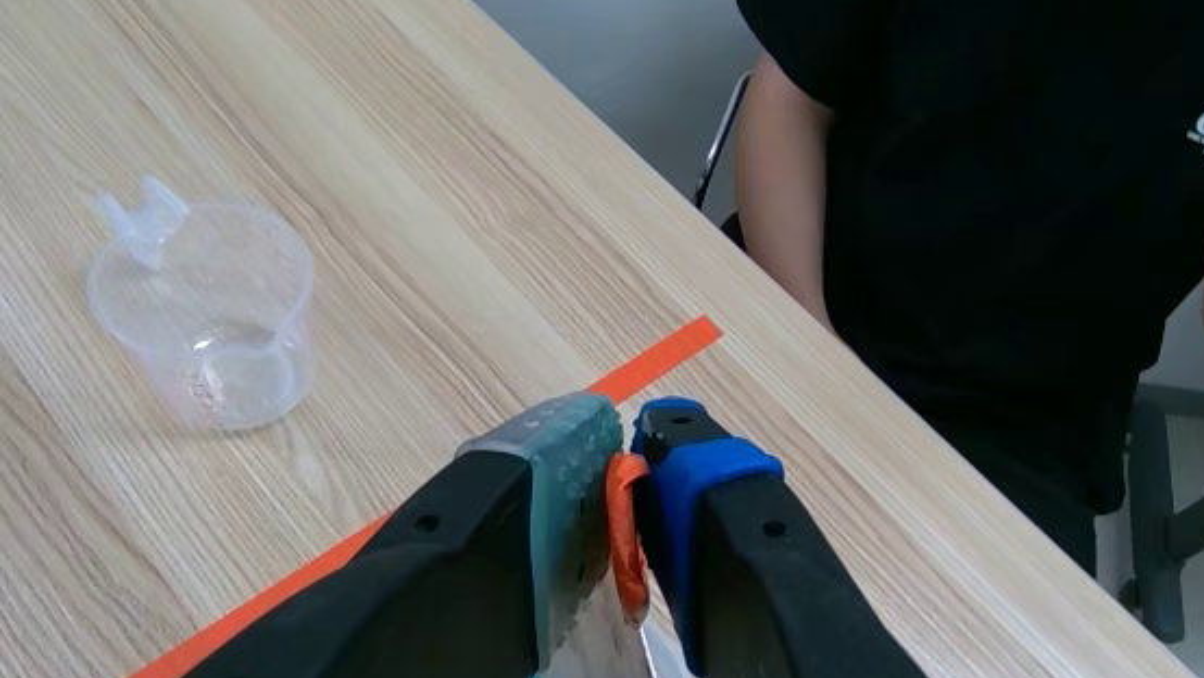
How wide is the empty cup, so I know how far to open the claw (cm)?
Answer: The estimated width of the empty cup is 9.4 cm.
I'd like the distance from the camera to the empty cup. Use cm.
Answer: The empty cup is at a depth of 46.2 cm.
